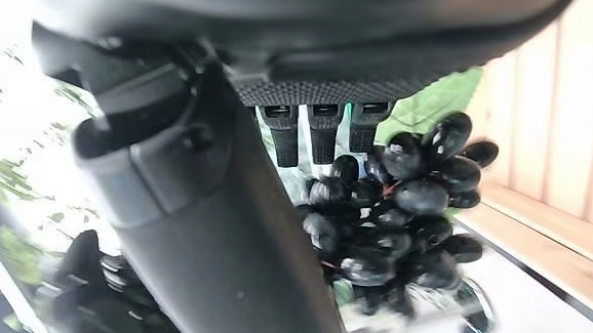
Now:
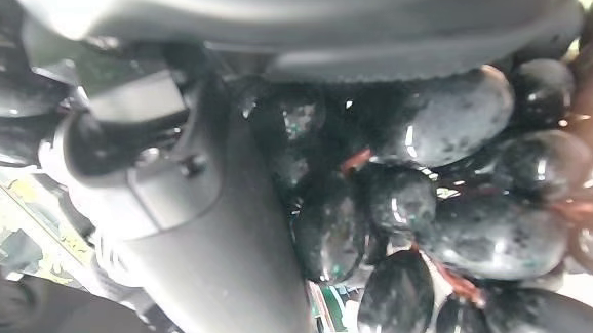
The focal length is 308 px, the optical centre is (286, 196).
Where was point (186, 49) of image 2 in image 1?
on the gripper
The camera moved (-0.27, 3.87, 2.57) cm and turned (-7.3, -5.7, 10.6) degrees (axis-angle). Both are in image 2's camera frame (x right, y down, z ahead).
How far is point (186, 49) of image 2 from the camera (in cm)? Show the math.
Same point in image 1: it moves with the camera, so can't triangulate
Depth: about 6.4 cm
